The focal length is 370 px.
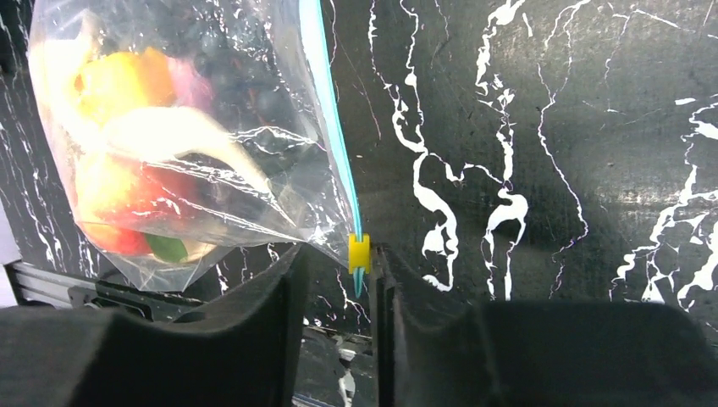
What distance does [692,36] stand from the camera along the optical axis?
0.147m

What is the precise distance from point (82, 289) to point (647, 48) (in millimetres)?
646

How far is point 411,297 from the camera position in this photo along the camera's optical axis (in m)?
0.087

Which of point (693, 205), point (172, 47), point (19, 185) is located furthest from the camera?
point (19, 185)

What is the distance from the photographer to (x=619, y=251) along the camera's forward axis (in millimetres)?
179

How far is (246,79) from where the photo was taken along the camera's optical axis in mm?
228

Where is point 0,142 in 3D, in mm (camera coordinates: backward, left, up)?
(-524, 517, 93)

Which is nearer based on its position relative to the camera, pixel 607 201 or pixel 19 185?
pixel 607 201

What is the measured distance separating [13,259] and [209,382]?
809 millimetres

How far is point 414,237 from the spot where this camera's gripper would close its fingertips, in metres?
0.094

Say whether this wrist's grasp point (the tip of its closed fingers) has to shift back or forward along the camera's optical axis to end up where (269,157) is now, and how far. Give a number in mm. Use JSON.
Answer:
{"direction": "forward", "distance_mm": 73}

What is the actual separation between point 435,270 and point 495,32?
137 millimetres

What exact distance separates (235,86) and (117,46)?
83 mm

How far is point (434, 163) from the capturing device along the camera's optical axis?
21.4 cm

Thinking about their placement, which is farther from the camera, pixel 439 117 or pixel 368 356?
pixel 368 356

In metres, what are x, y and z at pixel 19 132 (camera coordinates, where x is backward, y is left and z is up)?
(-0.483, 0.452, 0.099)

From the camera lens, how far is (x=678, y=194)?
162 millimetres

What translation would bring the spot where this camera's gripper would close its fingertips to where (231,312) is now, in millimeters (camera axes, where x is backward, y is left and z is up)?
(68, 20, -6)

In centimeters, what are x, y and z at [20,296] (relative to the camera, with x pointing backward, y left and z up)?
(-65.3, 60.9, -16.0)

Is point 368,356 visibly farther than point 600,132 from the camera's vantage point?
Yes

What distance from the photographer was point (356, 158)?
0.786 ft

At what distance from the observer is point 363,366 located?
0.285m

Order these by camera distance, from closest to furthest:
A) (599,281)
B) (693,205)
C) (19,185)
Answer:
(693,205)
(599,281)
(19,185)

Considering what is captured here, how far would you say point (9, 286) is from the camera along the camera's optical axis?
2.105 feet

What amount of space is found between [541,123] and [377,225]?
0.114 metres

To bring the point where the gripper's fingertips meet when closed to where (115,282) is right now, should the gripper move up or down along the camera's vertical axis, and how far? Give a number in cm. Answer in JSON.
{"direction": "down", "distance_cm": 7.8}

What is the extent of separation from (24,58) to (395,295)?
0.556m
